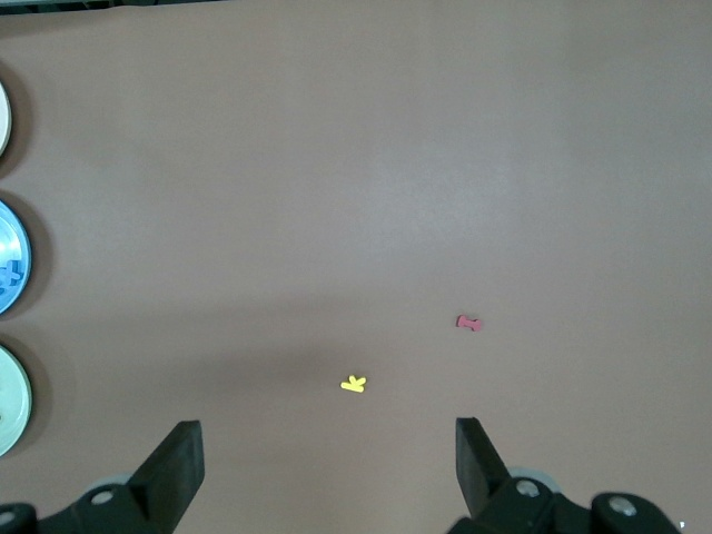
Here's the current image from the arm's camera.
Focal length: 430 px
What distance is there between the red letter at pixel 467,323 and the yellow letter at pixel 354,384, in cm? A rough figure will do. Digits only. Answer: 19
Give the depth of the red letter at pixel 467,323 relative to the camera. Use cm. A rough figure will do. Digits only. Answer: 62
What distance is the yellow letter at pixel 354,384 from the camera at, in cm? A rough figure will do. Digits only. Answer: 63
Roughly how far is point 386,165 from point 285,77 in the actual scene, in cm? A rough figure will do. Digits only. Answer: 19
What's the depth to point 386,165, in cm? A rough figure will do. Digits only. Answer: 61
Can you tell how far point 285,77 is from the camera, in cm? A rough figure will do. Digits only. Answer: 61
